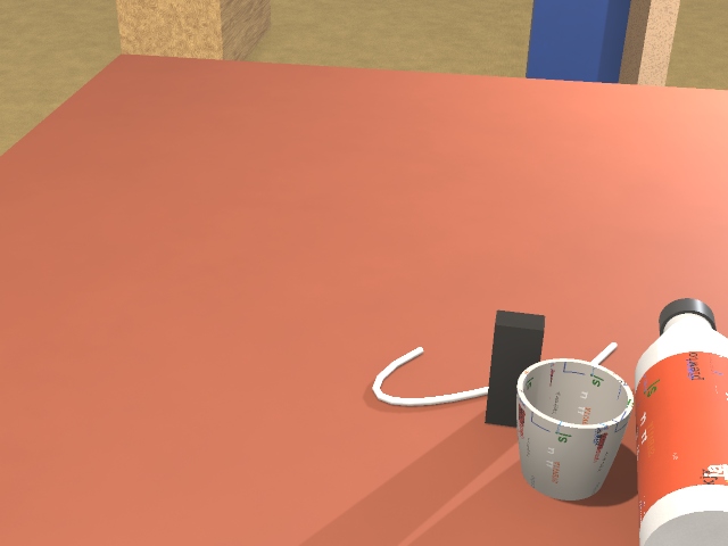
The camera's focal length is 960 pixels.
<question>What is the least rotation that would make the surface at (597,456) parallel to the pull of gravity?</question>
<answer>7°.</answer>
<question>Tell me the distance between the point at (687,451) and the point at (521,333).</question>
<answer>0.10 m.</answer>
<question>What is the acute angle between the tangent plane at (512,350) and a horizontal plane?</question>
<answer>90°.</answer>
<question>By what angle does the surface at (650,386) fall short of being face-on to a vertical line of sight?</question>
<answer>60°.</answer>
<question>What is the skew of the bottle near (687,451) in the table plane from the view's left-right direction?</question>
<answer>77°.</answer>
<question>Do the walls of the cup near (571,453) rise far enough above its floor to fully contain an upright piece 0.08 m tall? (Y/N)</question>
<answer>N.</answer>
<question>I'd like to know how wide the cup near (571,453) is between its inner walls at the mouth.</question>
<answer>0.05 m.</answer>
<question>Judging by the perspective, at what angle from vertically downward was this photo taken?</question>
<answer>60°.</answer>
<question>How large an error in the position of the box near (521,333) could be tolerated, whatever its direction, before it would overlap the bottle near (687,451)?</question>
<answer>0.05 m.</answer>
